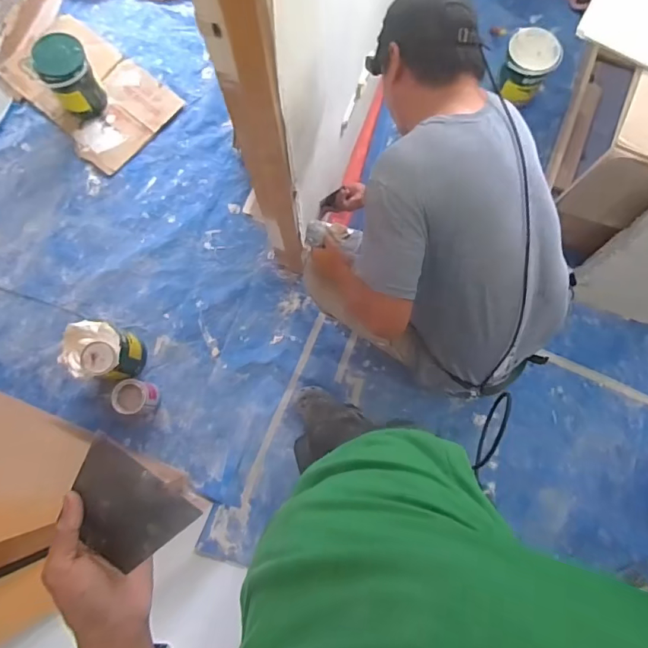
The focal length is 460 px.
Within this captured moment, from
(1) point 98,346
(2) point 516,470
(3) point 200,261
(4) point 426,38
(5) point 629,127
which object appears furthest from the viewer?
(3) point 200,261

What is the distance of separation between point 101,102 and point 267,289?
3.328 ft

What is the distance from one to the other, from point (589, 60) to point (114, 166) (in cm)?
183.1

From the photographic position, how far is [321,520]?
1.406ft

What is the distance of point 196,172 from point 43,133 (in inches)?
25.39

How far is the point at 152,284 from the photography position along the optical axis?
1639mm

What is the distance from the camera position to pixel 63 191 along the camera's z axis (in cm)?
175.2

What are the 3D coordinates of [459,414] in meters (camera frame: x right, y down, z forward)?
(0.446, 0.299, 1.515)

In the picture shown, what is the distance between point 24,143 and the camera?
1811mm

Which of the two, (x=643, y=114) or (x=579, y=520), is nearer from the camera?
(x=643, y=114)

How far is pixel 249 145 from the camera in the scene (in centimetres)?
91.3

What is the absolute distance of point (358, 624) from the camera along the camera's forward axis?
0.28 meters

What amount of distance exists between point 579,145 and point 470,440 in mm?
1162

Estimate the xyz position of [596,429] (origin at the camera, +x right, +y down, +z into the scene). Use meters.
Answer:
(0.894, 0.346, 1.508)

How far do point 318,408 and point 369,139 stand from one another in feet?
3.82

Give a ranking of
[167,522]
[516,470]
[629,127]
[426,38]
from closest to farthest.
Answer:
[167,522]
[426,38]
[629,127]
[516,470]

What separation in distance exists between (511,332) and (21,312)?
1.68 metres

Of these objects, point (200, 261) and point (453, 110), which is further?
point (200, 261)

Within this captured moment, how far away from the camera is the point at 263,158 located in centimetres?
93.5

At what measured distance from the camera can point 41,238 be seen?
172.9 cm

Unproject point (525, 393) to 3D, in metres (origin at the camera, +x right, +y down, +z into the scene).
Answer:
(0.675, 0.234, 1.538)

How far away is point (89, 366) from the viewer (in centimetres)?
134.7

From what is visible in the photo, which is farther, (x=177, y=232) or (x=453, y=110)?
(x=177, y=232)
